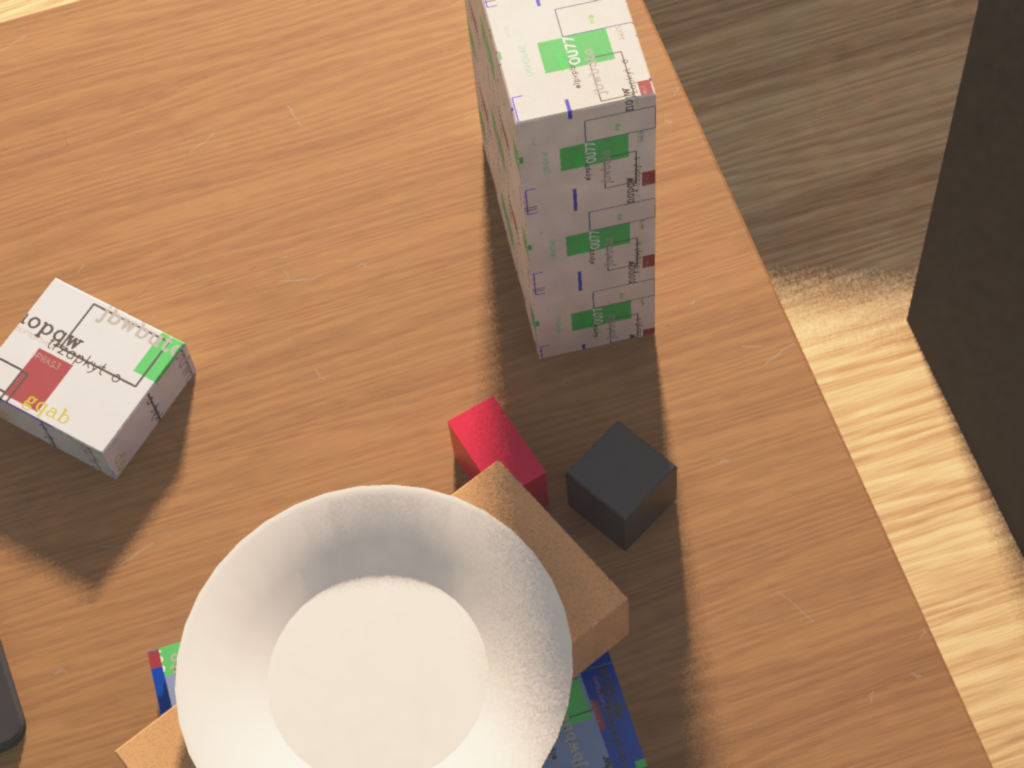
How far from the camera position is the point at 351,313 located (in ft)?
3.43

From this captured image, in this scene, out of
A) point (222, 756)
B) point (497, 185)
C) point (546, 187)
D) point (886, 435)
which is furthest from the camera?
point (886, 435)

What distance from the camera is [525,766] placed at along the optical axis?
2.658 ft

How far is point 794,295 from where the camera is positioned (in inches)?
74.94

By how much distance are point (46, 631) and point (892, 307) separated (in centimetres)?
111.8

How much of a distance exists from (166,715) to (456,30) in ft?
1.52

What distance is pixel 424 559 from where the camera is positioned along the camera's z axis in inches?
34.19

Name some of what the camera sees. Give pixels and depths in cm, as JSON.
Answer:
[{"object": "box", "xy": [89, 377], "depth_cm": 100.0}]

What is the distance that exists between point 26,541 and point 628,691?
31.5 centimetres

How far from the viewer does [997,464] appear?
1749 millimetres

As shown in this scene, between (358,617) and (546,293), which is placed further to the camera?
(546,293)

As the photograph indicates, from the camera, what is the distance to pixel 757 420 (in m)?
1.00

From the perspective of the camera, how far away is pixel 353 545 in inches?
34.31

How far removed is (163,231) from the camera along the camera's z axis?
1077 millimetres

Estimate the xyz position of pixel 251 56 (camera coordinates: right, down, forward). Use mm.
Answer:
(-151, -190, 1132)

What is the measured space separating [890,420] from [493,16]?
104.6cm

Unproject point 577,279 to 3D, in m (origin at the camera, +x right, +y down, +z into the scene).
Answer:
(0.032, -0.052, 0.963)
